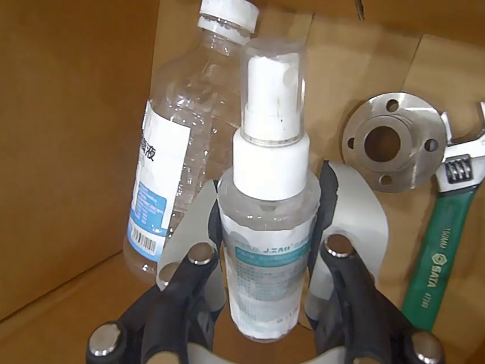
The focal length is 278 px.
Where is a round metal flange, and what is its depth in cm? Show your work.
Location: (392, 142)
Edge pixels: (359, 106), (431, 175)
Size in the image = √((431 − 359)² + (175 − 106)²) = 100 px
Physical size ≈ 5.8 cm
Distance = focal length × physical size ÷ size in the image = 278 × 5.8 ÷ 100 = 16.1 cm
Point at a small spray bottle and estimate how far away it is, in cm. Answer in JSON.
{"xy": [267, 216], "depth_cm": 9.5}
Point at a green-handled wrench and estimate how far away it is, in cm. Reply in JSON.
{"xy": [446, 227], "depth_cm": 15.9}
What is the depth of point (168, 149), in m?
0.148
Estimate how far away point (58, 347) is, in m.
0.163
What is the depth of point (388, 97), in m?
0.155
